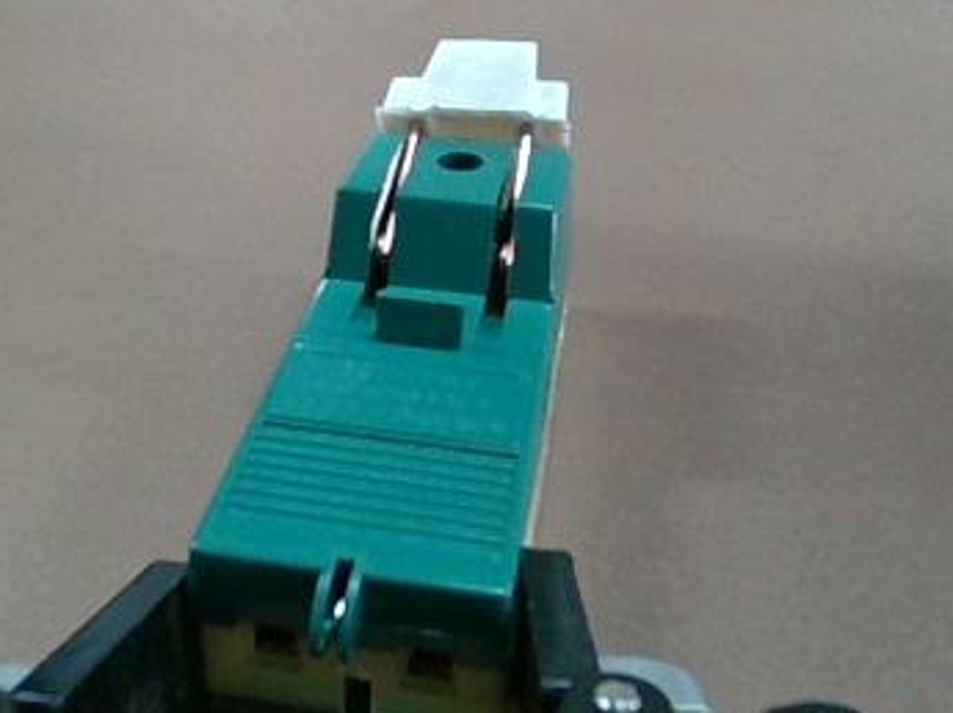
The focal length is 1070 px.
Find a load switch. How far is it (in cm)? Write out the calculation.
Pixel: (401, 410)
Edges: (278, 368), (550, 402)
Size in pixels = √((550 − 278)² + (402 − 368)²) = 274 px
Real size ≈ 4.3 cm
Distance = focal length × real size / size in pixels = 1070 × 4.3 / 274 = 16.8 cm
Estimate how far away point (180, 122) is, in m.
0.340
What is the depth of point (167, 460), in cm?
19.9
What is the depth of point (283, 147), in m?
0.325
